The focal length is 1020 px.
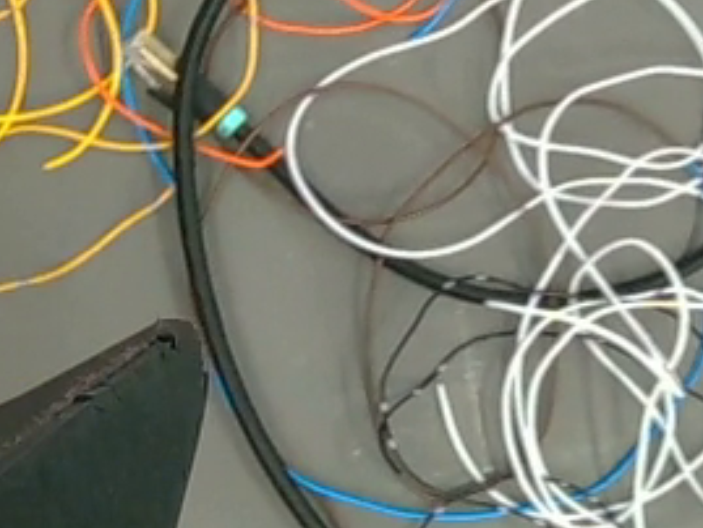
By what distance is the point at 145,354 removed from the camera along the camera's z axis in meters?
0.13

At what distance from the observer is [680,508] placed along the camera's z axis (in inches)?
14.57

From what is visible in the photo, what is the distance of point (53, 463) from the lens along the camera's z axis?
107 millimetres

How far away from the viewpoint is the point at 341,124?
0.36 metres

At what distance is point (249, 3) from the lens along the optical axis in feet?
1.17

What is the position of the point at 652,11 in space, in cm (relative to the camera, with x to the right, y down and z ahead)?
(12.1, -10.2, 39.7)

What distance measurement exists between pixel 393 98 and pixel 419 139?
0.058ft

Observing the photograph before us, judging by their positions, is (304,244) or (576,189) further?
(576,189)

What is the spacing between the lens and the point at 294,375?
0.34 meters

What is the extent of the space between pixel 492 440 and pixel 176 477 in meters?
0.23

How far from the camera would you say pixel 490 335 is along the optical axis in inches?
14.30

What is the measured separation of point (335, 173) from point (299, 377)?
0.232ft

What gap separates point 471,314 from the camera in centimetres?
36.3

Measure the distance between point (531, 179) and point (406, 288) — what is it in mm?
63

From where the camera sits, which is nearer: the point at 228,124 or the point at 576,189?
the point at 228,124

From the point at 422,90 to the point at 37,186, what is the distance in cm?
13.4

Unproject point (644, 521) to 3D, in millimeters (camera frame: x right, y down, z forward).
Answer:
(107, 94, 367)

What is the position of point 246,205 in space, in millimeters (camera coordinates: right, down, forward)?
(-34, -20, 349)

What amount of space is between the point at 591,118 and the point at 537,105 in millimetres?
24

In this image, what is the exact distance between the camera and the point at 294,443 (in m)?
0.34
